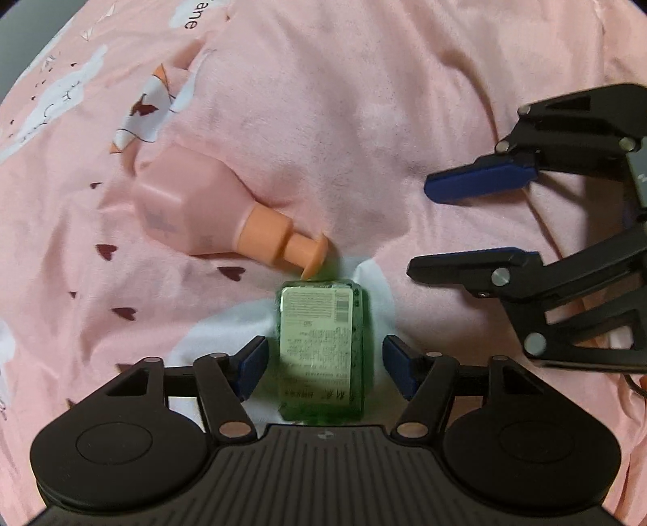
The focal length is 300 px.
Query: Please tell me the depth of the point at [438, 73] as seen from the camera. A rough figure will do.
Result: Roughly 12 cm
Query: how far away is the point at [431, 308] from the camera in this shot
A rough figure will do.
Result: Roughly 14 cm
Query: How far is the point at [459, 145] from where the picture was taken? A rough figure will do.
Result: Roughly 13 cm
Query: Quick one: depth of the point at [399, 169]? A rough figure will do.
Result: Roughly 14 cm
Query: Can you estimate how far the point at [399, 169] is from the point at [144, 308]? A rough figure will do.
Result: Roughly 15 cm
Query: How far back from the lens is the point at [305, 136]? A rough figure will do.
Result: Roughly 13 cm
